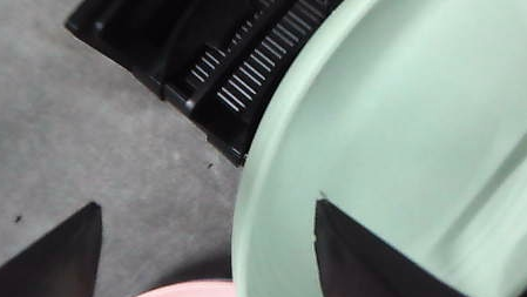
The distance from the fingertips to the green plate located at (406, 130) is 11.6 cm.
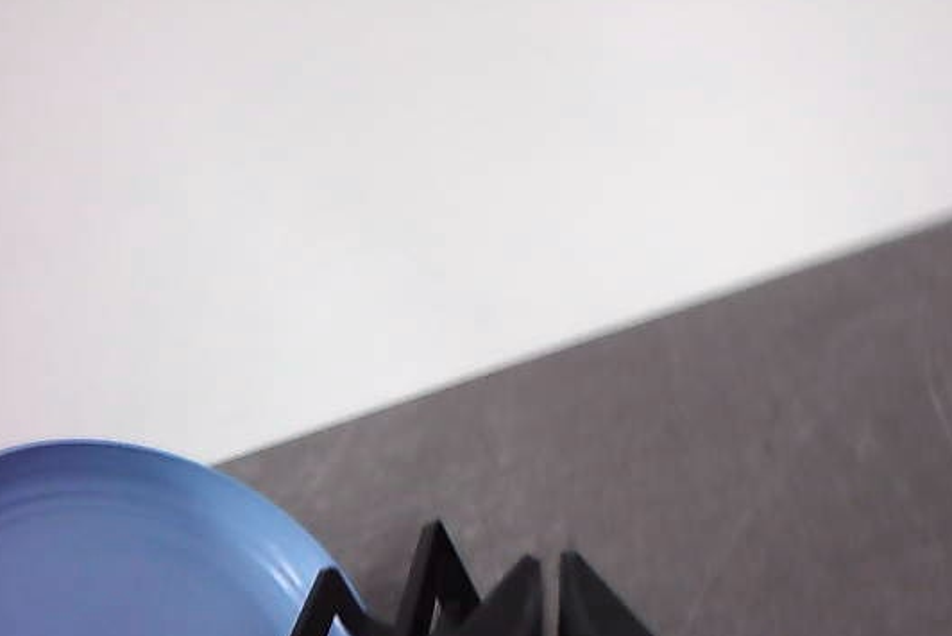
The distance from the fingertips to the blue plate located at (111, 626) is 28.3 cm.
